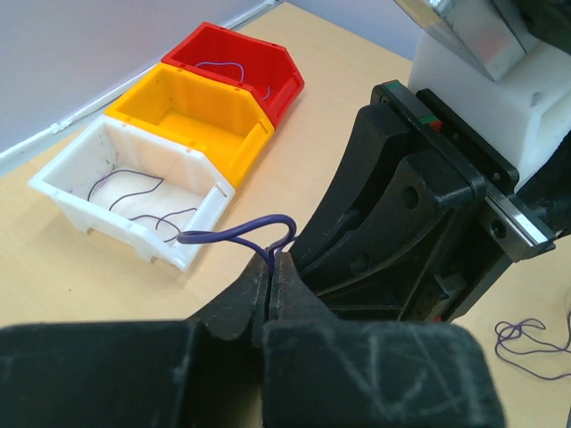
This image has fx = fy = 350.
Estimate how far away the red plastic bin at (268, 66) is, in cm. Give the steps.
Physical size ≈ 18.2 cm
Opposite edges: (190, 35), (296, 97)
Size in pixels = √((296 - 190)² + (97 - 35)²) = 123 px
Distance from the camera = focal length × physical size / size in pixels = 350 × 18.2 / 123 = 51.8 cm
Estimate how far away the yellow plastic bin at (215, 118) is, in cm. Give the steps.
Physical size ≈ 18.6 cm
Opposite edges: (140, 81), (261, 150)
Size in pixels = √((261 - 140)² + (150 - 81)²) = 139 px
Distance from the camera = focal length × physical size / size in pixels = 350 × 18.6 / 139 = 46.8 cm
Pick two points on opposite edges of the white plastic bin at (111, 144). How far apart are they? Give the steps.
Physical size ≈ 18.9 cm
Opposite edges: (58, 154), (214, 225)
Size in pixels = √((214 - 58)² + (225 - 154)²) = 171 px
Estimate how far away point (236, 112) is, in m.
0.489
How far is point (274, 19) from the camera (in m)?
0.714
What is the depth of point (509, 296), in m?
0.428
